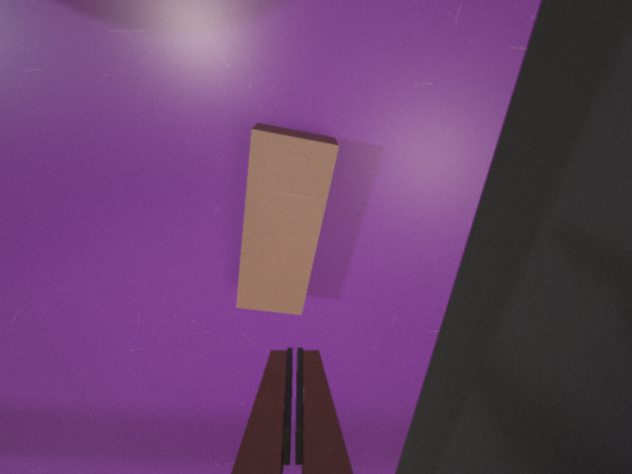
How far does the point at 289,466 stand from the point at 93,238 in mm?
251

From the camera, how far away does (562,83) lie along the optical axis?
24.9 centimetres

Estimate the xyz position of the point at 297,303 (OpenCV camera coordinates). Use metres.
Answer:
(-0.010, 0.035, 0.157)

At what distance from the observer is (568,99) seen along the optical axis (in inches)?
9.57

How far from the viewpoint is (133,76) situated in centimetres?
12.0

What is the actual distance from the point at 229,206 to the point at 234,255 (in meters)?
0.028

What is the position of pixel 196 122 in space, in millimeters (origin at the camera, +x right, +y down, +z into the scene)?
(-52, -49, 130)

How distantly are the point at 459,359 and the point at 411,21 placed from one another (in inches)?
16.21

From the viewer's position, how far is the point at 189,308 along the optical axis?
7.01 inches

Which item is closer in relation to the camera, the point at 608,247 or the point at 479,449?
the point at 608,247

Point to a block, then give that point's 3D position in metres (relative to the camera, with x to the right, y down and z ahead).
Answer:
(282, 216), at (-0.015, -0.009, 0.133)

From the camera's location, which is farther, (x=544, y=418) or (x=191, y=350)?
(x=544, y=418)

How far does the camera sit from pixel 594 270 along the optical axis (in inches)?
8.66

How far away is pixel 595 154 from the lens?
0.220 metres

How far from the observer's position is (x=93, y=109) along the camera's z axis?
0.125 m

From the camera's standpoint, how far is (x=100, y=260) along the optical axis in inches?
6.29

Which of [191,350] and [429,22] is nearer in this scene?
[429,22]

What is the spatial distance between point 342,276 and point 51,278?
6.27 inches
